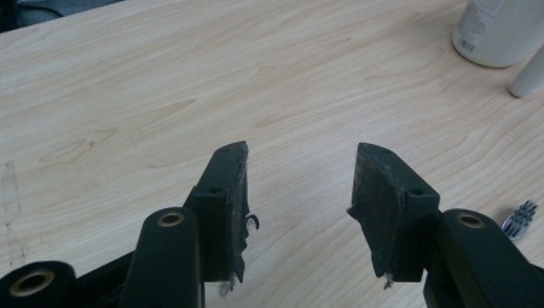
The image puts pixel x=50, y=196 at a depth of 229 mm.
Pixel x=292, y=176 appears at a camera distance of 236 mm.
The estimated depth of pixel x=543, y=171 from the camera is 236 mm.
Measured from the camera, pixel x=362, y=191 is 100 mm away.
